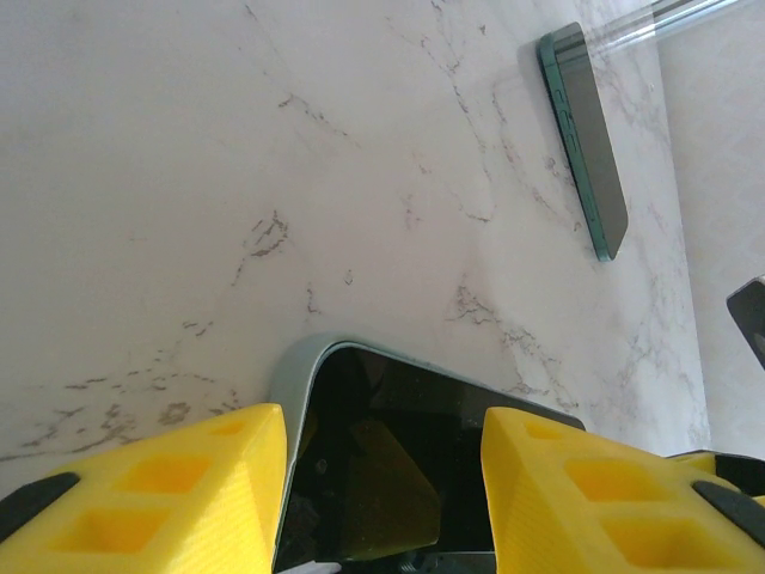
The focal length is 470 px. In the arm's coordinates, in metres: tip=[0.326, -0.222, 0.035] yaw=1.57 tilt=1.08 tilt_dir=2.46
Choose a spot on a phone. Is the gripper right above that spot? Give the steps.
Phone: pixel (562, 50)
Where the gripper would land: (338, 427)
Error right in the picture ≈ 0.167 m
Error up in the picture ≈ 0.205 m
Picture right, in the arm's axes = (cos(yaw), sin(yaw)) = (cos(1.57), sin(1.57)) = (0.001, 1.000)
Picture up, in the arm's axes = (-sin(yaw), cos(yaw)) = (-1.000, 0.001)
Move = error right · picture right + error up · picture up = 0.167 · (0.001, 1.000) + 0.205 · (-1.000, 0.001) = (-0.205, 0.167) m
Target = tip + move = (0.326, -0.222) + (-0.205, 0.167) = (0.121, -0.055) m
Length of the move = √((-0.205)² + 0.167²) = 0.264 m
Lined up (within 0.02 m)? 0.264 ≥ 0.02, so no
